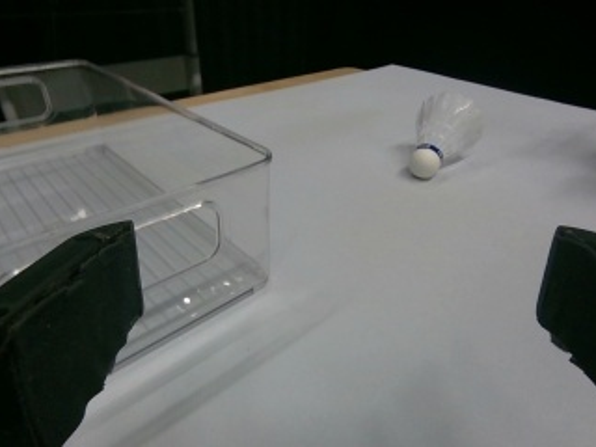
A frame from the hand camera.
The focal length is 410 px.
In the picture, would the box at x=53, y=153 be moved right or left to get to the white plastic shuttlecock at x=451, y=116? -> right
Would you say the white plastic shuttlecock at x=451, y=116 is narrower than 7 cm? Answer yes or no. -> yes
